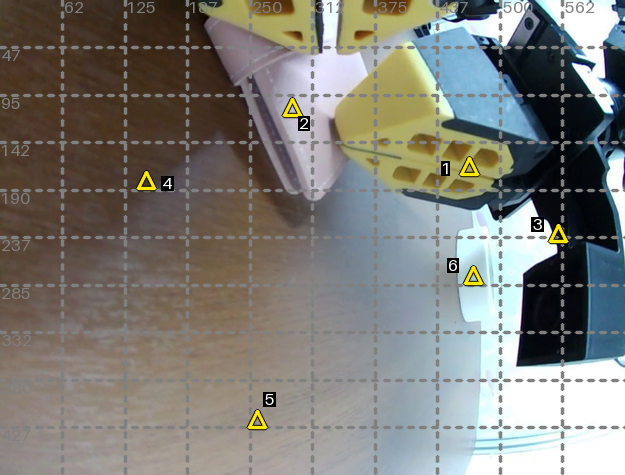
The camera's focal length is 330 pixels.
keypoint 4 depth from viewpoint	6.6cm
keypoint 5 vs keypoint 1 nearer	keypoint 5
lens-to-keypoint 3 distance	11.1cm
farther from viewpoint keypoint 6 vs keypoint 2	keypoint 6
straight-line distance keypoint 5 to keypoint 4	6.9cm
